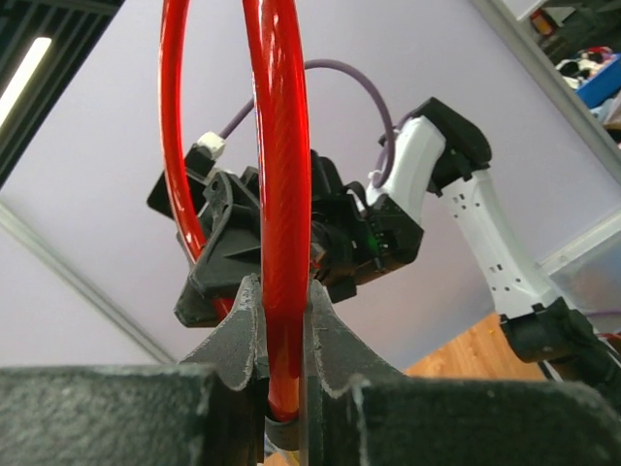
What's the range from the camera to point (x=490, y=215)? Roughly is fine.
Roughly 56 cm.

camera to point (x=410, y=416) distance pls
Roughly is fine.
Roughly 4 cm.

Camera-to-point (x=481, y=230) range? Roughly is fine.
Roughly 56 cm.

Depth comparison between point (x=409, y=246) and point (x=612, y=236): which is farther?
Point (x=612, y=236).

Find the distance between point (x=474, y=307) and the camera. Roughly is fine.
Roughly 90 cm.

